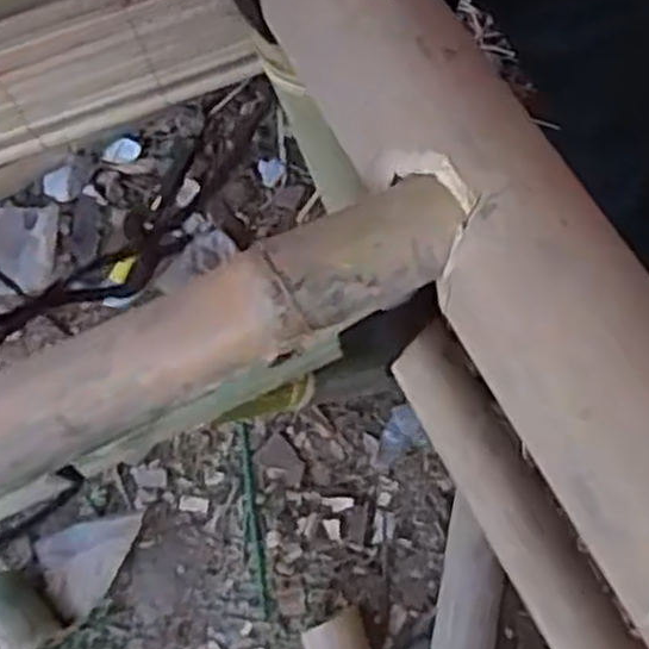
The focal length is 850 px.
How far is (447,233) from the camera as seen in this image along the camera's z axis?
30.1 centimetres

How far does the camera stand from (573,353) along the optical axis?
0.27 meters

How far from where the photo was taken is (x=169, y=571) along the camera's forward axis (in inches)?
44.49

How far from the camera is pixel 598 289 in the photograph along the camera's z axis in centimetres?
27.6

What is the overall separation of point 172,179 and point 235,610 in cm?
59.6

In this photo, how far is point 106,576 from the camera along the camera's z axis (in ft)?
3.72

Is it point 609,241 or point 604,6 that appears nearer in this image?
point 609,241

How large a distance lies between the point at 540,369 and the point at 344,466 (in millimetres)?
877

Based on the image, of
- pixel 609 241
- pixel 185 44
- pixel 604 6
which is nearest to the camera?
pixel 609 241

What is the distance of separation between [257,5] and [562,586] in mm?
608

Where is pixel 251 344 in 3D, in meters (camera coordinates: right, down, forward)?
(-0.023, 0.006, 0.303)

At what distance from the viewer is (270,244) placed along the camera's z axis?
306 millimetres

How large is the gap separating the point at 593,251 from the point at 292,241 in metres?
0.10

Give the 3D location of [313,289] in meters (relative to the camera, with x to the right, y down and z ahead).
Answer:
(-0.003, -0.013, 0.300)

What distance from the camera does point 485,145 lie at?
0.969 ft

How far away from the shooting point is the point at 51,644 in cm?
111.6

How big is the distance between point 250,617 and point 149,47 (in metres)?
0.75

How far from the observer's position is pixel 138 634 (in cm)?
111.2

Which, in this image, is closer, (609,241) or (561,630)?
(609,241)

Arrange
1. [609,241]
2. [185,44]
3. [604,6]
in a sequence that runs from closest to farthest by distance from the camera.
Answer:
[609,241] < [604,6] < [185,44]

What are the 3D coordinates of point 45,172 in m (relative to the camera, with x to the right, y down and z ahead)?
(-0.396, -0.228, 1.318)

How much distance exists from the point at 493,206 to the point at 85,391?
14.7 centimetres
